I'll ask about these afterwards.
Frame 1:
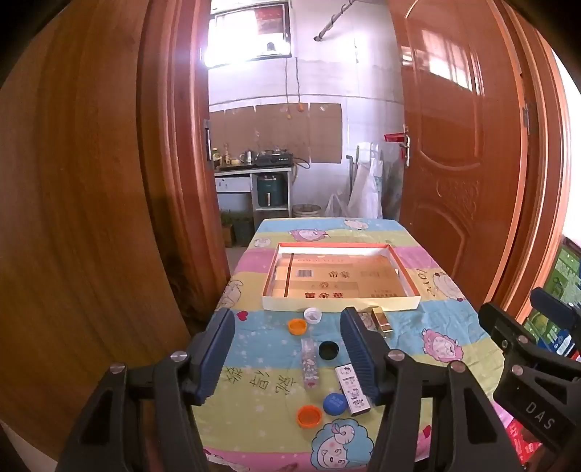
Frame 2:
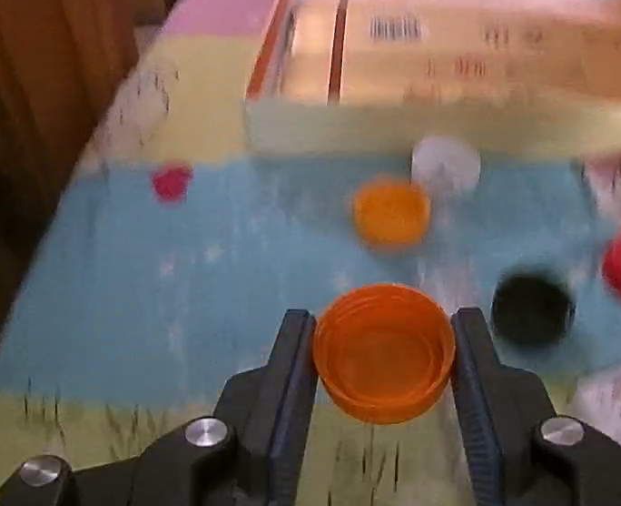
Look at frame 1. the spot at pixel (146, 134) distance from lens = 9.6 inches
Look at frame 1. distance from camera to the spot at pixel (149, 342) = 9.1 inches
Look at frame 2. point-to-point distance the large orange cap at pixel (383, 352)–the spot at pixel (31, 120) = 8.8 inches
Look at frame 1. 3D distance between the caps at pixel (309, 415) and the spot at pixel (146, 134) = 17.2 inches
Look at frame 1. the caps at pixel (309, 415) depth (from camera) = 8.5 inches
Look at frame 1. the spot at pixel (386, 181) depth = 68.7 inches
